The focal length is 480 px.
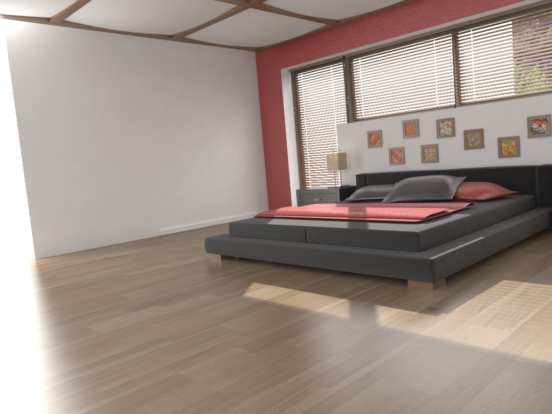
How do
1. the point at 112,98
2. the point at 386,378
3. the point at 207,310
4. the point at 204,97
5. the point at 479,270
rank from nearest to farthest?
the point at 386,378, the point at 207,310, the point at 479,270, the point at 112,98, the point at 204,97

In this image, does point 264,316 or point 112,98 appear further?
point 112,98

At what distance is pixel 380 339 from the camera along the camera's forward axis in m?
2.08

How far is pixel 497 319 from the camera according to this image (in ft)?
7.21

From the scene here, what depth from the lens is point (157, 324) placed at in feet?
8.35

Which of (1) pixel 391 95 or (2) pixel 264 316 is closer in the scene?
(2) pixel 264 316

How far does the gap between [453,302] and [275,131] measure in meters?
4.92

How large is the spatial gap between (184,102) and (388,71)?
2633mm

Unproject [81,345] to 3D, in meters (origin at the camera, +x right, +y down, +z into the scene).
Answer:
(-0.95, 0.67, 2.32)

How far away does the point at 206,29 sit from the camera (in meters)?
5.44

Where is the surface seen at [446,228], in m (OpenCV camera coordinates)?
(1.12, 0.14, 3.14)

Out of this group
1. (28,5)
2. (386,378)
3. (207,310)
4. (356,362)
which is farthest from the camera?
(28,5)

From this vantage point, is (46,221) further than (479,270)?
Yes

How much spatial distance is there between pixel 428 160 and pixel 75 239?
3.99 metres

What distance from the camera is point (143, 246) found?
17.4 feet

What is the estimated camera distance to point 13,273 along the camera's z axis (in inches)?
172

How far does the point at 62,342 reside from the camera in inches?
94.2

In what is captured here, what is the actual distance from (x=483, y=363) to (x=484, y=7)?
13.5ft

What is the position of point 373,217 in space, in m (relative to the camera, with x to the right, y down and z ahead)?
(0.72, 0.08, 3.53)

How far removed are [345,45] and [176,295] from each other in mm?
4151

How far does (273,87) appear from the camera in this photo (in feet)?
22.8

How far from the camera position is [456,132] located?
500 cm

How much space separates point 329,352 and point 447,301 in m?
0.87
